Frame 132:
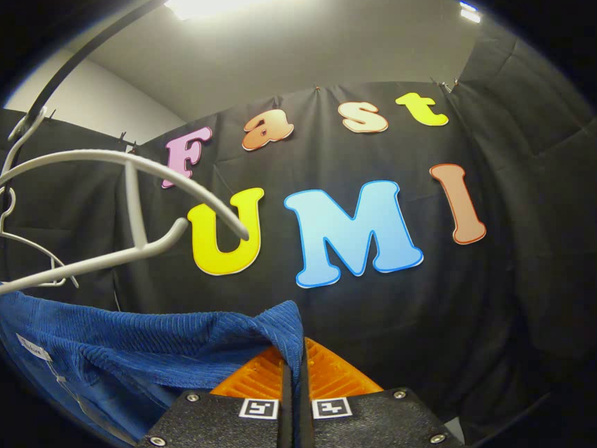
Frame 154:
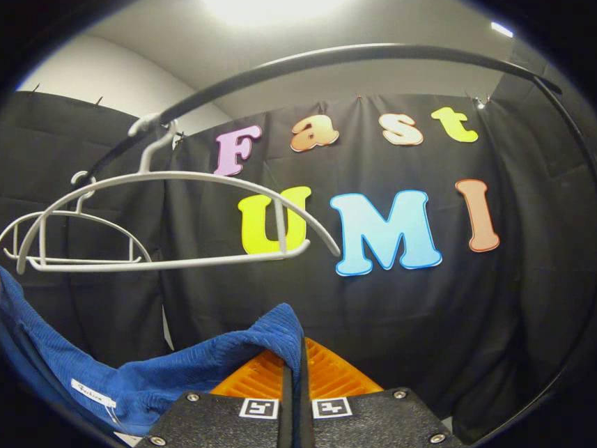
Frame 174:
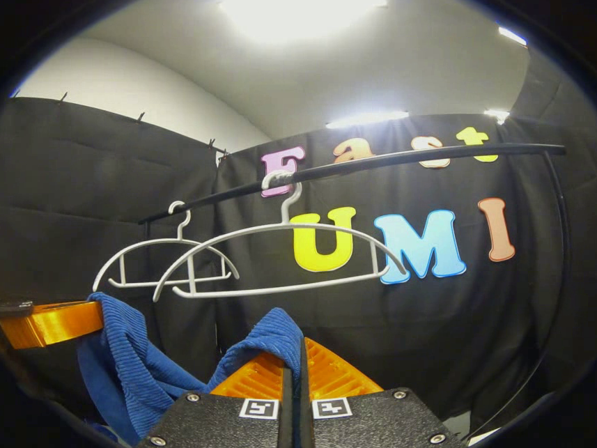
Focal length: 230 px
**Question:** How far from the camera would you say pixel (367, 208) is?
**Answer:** 945 millimetres

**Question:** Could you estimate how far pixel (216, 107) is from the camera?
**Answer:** 2159 millimetres

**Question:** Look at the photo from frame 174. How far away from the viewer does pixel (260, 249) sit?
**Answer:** 1103 millimetres

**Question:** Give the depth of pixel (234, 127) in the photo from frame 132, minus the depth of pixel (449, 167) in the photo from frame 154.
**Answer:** 208 millimetres

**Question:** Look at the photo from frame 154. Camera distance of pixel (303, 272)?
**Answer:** 746 millimetres

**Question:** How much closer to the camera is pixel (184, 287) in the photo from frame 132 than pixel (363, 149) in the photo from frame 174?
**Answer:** 382 millimetres

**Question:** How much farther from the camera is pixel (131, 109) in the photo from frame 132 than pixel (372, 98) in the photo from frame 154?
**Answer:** 548 millimetres

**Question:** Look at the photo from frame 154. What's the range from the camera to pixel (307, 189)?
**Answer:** 854 millimetres

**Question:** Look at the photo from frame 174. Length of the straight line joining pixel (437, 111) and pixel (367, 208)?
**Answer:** 2627 millimetres

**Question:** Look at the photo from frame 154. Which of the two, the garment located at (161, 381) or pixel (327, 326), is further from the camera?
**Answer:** Pixel (327, 326)

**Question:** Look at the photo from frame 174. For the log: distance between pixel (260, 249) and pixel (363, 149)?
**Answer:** 789 millimetres

